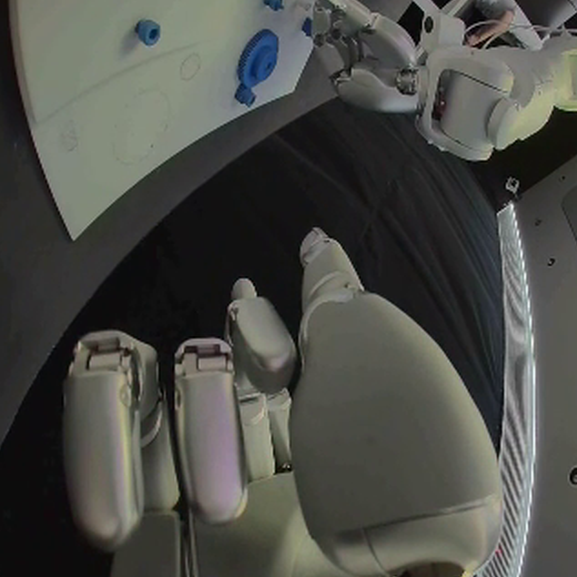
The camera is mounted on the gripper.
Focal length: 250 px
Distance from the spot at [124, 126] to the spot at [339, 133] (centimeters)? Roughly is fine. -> 103 centimeters
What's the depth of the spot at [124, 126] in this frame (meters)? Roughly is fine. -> 0.17 meters
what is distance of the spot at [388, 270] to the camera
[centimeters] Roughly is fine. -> 89 centimeters
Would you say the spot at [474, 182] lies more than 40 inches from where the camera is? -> yes
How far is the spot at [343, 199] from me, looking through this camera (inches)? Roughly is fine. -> 34 inches
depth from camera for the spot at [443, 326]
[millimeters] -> 978 millimeters
